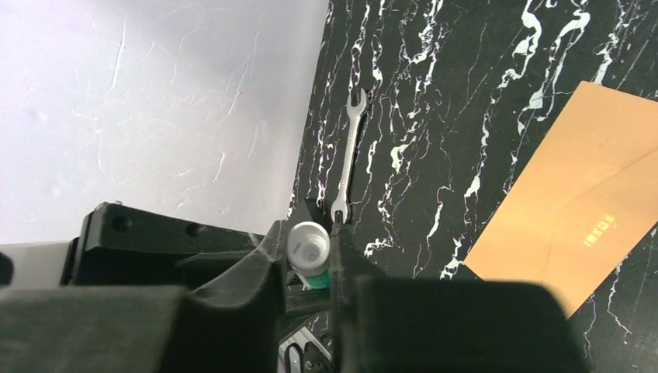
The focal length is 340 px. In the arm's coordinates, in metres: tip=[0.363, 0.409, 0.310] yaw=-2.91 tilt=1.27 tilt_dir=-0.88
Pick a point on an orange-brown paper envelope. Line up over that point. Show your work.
Orange-brown paper envelope: pixel (576, 213)
Spot straight below the gripper: (562, 234)
Error right in the image ≈ 0.014 m
Error up in the image ≈ 0.018 m
Image right, in the arm's axes = (cos(yaw), sin(yaw)) = (cos(-2.91), sin(-2.91)) = (-0.973, -0.230)
Image up, in the arm's axes = (-sin(yaw), cos(yaw)) = (0.230, -0.973)
Move = error right · image right + error up · image up = 0.014 · (-0.973, -0.230) + 0.018 · (0.230, -0.973) = (-0.009, -0.021) m
Goal = tip + move = (0.363, 0.409) + (-0.009, -0.021) = (0.354, 0.388) m
Distance to move = √((-0.009)² + (-0.021)²) = 0.023 m
Lined up before moving (within 0.02 m)? 0.023 ≥ 0.02, so no
